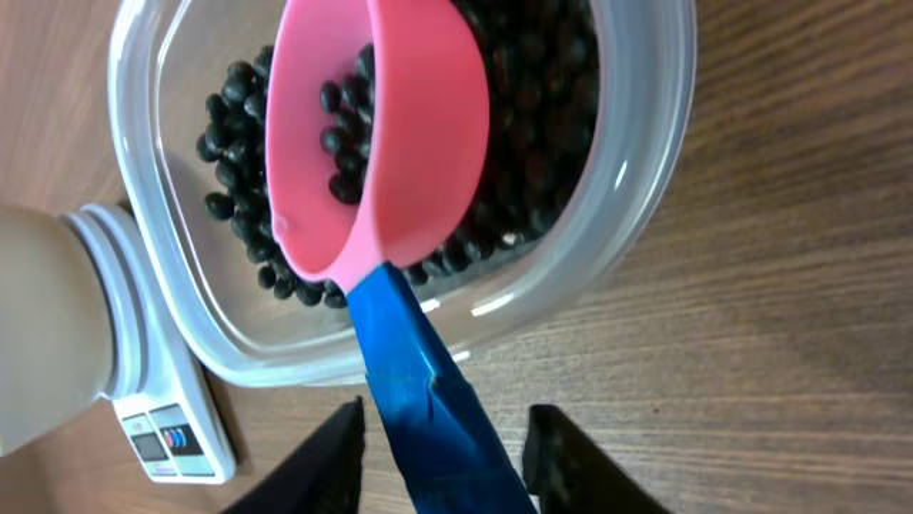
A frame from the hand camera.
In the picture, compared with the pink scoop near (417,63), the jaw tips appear lower.
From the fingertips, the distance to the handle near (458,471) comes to 19 millimetres.
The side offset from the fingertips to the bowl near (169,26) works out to 82 millimetres left.
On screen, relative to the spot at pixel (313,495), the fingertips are higher.
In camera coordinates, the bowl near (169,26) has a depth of 132 millimetres.
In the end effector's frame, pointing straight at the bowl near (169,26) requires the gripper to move up.
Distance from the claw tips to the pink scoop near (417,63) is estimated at 74 millimetres.
